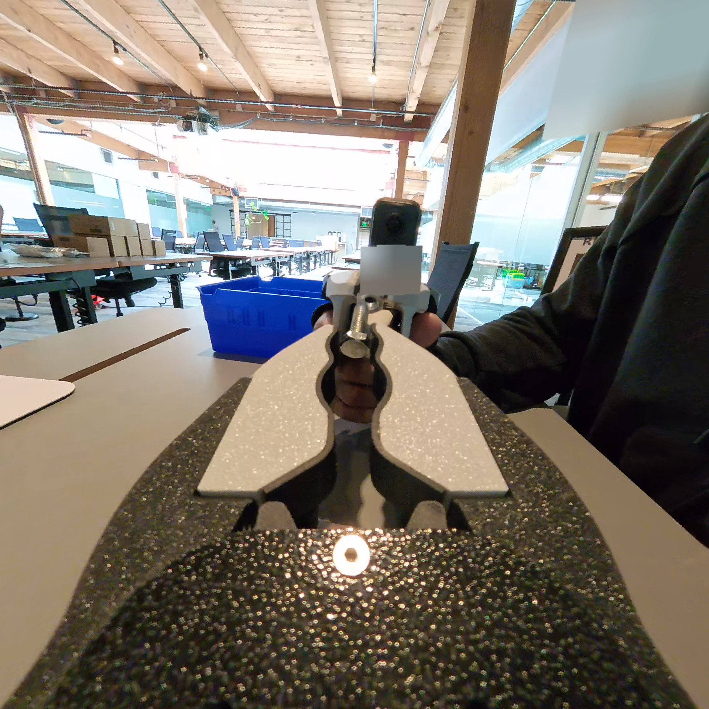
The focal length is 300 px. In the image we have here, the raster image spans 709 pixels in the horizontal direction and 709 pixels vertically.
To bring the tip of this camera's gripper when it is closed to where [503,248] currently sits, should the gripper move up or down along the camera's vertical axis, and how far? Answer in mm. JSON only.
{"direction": "up", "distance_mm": 1357}

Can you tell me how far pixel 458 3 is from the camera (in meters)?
3.084

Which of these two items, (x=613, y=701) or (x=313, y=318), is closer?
(x=613, y=701)

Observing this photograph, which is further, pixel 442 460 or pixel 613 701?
pixel 442 460

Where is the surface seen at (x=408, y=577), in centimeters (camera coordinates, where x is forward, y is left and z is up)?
(4.7, -0.9, -3.6)

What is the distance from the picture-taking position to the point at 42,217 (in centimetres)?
213.4

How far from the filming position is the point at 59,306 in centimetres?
190.1

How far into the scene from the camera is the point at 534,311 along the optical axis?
399 mm

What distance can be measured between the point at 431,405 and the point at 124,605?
75mm

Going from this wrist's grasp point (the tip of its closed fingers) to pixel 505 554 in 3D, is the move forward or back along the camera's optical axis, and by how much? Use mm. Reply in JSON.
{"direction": "back", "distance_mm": 93}

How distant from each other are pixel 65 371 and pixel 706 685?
586mm

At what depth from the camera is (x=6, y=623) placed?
0.136 metres

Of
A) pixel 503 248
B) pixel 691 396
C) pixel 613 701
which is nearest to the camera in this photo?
pixel 613 701

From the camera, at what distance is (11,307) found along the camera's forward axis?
3328 mm

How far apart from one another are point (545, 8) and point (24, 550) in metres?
5.217

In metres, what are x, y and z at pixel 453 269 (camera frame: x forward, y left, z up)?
(1.080, -0.359, 0.308)

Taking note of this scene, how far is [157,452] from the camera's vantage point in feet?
0.817

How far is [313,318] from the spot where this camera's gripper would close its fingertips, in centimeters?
17.8

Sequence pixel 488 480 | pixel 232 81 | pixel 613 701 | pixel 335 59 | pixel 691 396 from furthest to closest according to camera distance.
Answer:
pixel 232 81 > pixel 335 59 > pixel 691 396 > pixel 488 480 > pixel 613 701

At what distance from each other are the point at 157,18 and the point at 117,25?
1.572ft

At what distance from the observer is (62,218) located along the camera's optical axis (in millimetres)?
2152

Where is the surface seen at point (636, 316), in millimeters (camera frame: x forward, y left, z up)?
(294, -279, 38)

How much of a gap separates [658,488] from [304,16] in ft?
17.226

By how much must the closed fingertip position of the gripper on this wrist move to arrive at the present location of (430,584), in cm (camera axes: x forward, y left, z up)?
(-9.7, -1.2, -4.6)

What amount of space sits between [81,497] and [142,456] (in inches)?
1.76

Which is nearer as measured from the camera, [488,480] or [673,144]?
[488,480]

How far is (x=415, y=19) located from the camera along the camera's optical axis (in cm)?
341.5
